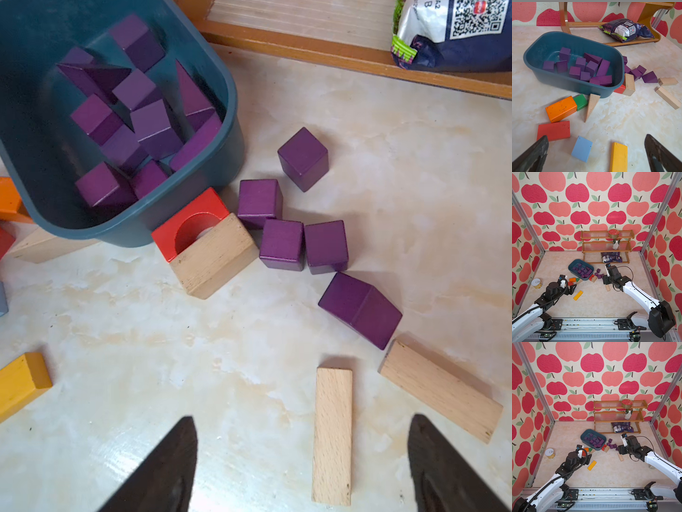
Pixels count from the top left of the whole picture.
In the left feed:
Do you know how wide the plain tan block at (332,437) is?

about 25mm

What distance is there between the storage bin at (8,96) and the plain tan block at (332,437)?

about 370mm

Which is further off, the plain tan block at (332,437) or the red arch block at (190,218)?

the red arch block

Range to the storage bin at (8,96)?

about 271mm

